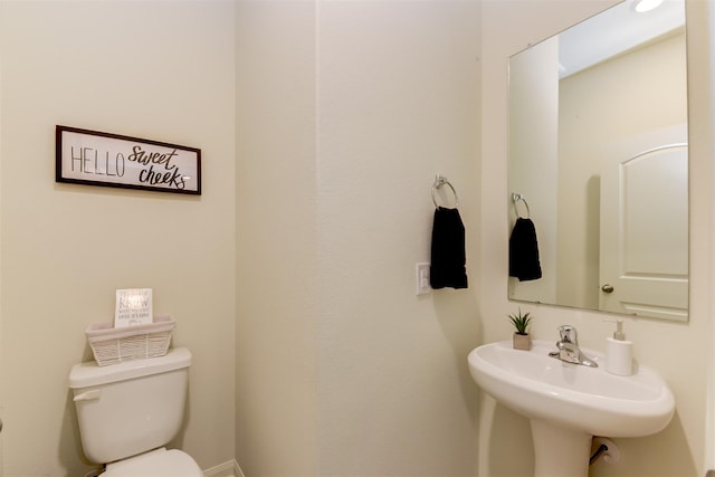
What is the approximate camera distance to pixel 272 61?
4.04 feet

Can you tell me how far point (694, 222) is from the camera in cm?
93

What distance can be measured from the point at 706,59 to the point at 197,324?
2123mm

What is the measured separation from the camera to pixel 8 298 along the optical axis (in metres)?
1.14

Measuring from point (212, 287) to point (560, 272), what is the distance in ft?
5.14

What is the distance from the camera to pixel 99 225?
4.30 feet

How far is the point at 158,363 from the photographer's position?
4.17ft

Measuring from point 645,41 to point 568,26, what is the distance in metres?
0.27

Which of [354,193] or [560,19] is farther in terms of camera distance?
[560,19]

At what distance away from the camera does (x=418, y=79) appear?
118cm

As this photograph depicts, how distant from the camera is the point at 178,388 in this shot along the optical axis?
1.32 metres

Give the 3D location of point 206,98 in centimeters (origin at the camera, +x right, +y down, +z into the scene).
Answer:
(-76, -70, 157)

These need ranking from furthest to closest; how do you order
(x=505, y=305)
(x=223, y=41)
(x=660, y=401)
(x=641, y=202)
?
(x=223, y=41) > (x=505, y=305) > (x=641, y=202) > (x=660, y=401)

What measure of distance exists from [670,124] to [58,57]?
7.17 feet

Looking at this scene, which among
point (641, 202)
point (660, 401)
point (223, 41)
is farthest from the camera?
point (223, 41)

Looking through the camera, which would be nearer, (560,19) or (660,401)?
(660,401)

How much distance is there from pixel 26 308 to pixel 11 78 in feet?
2.79

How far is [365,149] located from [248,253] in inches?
31.0

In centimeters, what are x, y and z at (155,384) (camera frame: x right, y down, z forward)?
(-82, 59, 127)

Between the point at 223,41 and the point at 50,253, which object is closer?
the point at 50,253

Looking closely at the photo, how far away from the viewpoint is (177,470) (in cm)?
115

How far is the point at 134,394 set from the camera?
4.01 ft

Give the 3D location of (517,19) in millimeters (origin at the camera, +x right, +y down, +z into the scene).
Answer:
(674, -920, 1317)
